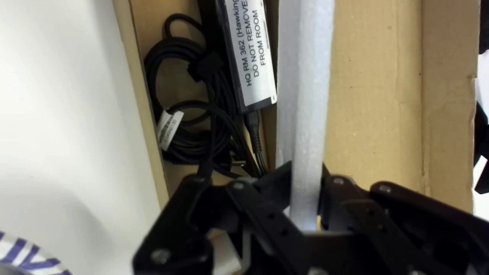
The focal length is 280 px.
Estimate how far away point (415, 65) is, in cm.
26.0
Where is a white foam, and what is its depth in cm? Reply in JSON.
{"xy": [315, 88], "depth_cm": 11.3}
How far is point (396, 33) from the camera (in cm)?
24.7
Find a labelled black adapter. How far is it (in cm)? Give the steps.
Location: (248, 57)
Endpoints: (228, 56), (270, 49)
Apparent span = sqrt((270 - 228)^2 + (56 - 49)^2) = 43 px
Real span: about 3.4 cm
Depth = focal length * real span / apparent span = 280 * 3.4 / 43 = 22.1 cm
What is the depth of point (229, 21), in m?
0.203
